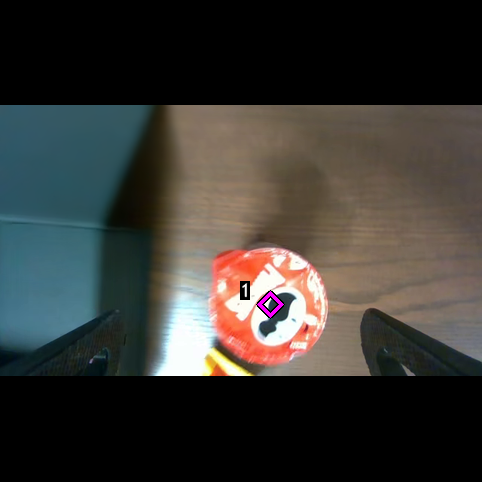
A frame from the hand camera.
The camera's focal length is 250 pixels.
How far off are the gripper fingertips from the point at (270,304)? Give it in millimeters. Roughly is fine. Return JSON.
{"estimate_mm": 54}

